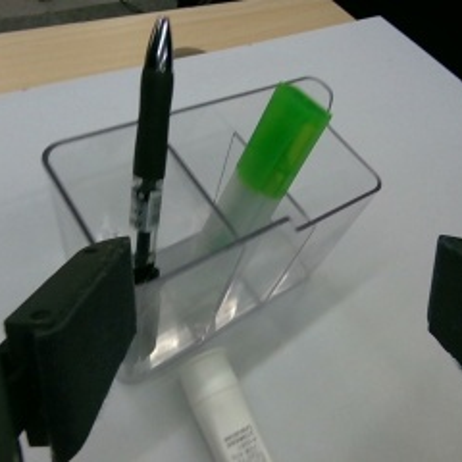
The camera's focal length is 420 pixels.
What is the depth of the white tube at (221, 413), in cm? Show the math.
Actual span ~ 2.2 cm
Endpoints: (199, 423), (247, 403)
Span in the image = sqrt((247 - 199)**2 + (423 - 403)**2) = 52 px
Distance = focal length * actual span / span in the image = 420 * 2.2 / 52 = 17.8 cm
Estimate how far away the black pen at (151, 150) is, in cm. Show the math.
Actual span ~ 1.1 cm
Endpoints: (136, 149), (166, 152)
Span in the image = sqrt((166 - 136)**2 + (152 - 149)**2) = 30 px
Distance = focal length * actual span / span in the image = 420 * 1.1 / 30 = 15.4 cm
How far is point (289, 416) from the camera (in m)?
0.206
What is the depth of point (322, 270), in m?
0.262
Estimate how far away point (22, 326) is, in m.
0.063
